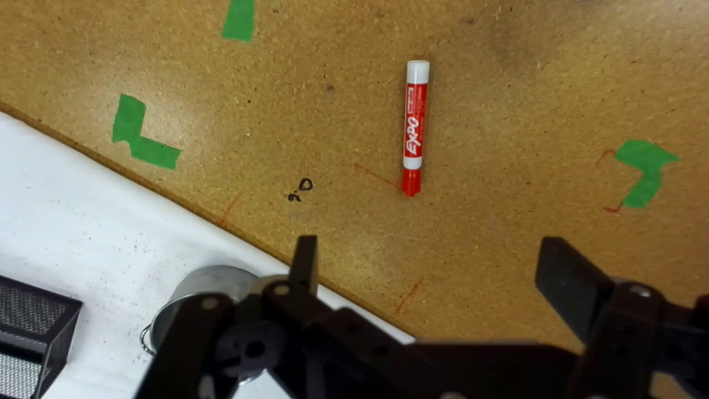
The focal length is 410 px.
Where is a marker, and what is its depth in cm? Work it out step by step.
Location: (414, 128)
Edges: (412, 195), (418, 60)
Size in pixels = √((418 - 412)² + (195 - 60)²) = 135 px
Real size ≈ 12.2 cm
Distance from the camera = focal length × real size / size in pixels = 410 × 12.2 / 135 = 37.1 cm
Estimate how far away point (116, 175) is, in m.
0.368
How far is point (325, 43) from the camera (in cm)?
33.7
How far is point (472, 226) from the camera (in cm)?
42.2
